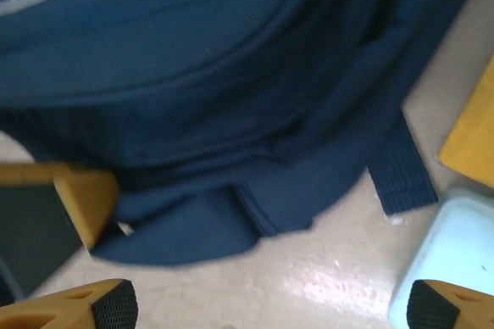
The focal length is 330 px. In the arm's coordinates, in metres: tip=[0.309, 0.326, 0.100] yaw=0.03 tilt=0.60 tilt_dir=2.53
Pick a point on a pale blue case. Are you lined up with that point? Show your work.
Pale blue case: at (475, 254)
Going straight down, the gripper lands at: (353, 224)
Error right in the picture ≈ 0.052 m
Error up in the picture ≈ 0.000 m
Picture right, in the arm's axes = (cos(yaw), sin(yaw)) = (cos(0.03), sin(0.03)) = (1.000, 0.030)
Picture up, in the arm's axes = (-sin(yaw), cos(yaw)) = (-0.030, 1.000)
Move = error right × picture right + error up × picture up = 0.052 × (1.000, 0.030) + 0.000 × (-0.030, 1.000) = (0.052, 0.002) m
Goal = tip + move = (0.309, 0.326) + (0.052, 0.002) = (0.361, 0.328) m
Length of the move = √(0.052² + 0.002²) = 0.052 m
Lined up (within 0.02 m)? 0.052 ≥ 0.02, so no
